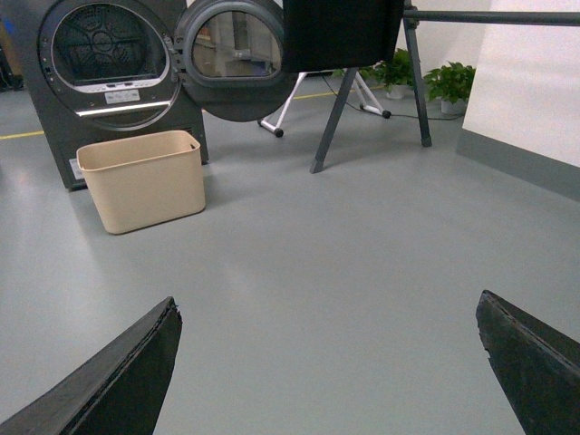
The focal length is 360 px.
The surface at (45, 77) is it farther from camera than the surface at (122, 395)? (yes/no)
=> yes
What is the distance between the camera and the surface at (61, 24)? Reply in plain English.
=> The distance between the lens and the surface at (61, 24) is 116.1 cm.
Estimate the camera's range to the surface at (149, 21). Reply in plain English.
=> Measured from the camera, the surface at (149, 21) is 124.7 cm away.
depth check: the surface at (507, 319) beyond the surface at (165, 60)? (yes/no)
=> no
